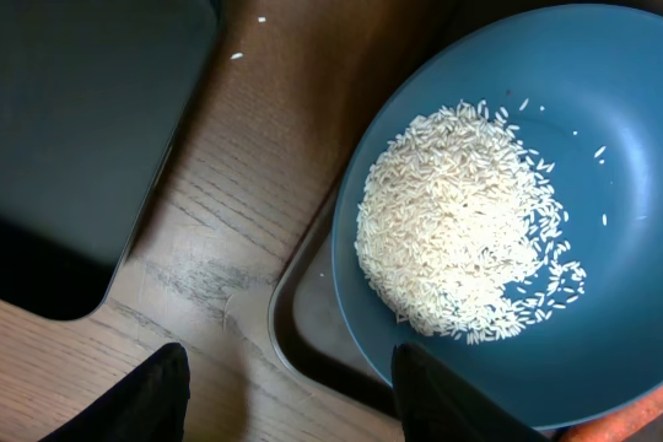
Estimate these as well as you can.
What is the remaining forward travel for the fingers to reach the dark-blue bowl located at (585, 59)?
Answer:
Around 13.2cm.
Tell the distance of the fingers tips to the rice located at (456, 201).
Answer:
Around 15.7cm.
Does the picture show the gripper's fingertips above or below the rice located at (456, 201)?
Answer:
Below.
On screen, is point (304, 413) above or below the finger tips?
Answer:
Below.
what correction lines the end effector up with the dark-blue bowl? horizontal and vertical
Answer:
Right by 14.0cm and up by 5.9cm.
